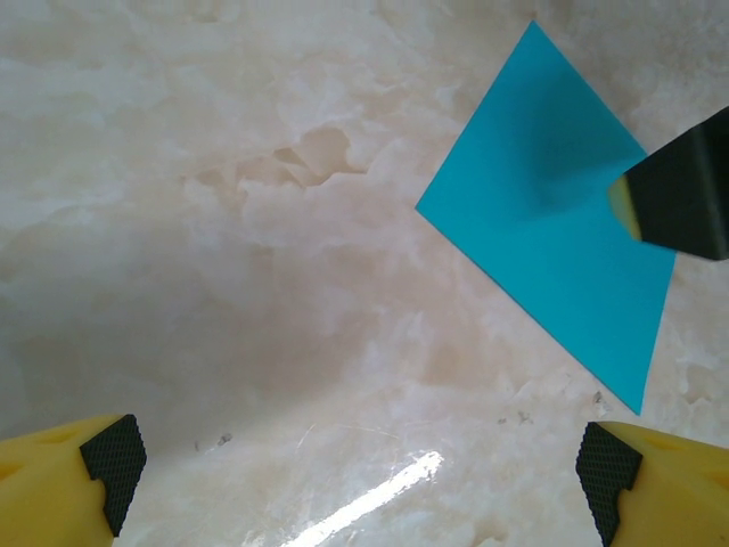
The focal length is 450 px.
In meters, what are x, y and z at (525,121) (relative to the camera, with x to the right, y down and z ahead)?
(0.109, -0.101, 0.288)

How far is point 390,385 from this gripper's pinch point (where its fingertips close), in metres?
0.11

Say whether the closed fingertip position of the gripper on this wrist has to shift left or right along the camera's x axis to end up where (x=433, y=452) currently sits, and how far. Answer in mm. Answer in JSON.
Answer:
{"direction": "right", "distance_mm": 34}

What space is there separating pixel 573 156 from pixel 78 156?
0.29m

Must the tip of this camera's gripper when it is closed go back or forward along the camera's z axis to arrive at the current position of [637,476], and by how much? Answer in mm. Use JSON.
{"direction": "back", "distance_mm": 18}

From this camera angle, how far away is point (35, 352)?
0.474 ft

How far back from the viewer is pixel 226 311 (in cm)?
17.5

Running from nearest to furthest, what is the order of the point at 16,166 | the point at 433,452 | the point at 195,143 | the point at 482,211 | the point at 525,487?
the point at 16,166
the point at 195,143
the point at 433,452
the point at 525,487
the point at 482,211

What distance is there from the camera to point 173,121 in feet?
0.60

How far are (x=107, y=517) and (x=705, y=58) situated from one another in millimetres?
594

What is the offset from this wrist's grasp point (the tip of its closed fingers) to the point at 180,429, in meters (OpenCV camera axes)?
(-0.064, 0.020, 0.065)

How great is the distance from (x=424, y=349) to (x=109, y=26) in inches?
7.54

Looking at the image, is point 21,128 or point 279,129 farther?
point 279,129

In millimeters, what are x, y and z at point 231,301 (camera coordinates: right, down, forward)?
(-50, 10, 177)

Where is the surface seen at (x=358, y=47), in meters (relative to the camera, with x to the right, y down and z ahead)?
(0.001, -0.121, 0.235)

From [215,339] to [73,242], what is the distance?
60 millimetres

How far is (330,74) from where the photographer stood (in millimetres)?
223

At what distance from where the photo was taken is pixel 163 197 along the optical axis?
17.4cm

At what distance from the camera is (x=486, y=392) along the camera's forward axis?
22.6 centimetres

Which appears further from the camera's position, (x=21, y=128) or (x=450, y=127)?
(x=450, y=127)

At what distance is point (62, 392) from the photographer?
0.477 feet

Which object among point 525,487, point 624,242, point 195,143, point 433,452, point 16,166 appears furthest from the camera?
point 624,242

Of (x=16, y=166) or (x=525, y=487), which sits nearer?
(x=16, y=166)

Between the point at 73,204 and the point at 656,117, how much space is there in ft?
1.39

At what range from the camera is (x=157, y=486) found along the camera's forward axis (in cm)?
15.2

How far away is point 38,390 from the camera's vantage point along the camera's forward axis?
0.14 m

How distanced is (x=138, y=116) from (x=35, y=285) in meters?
0.07
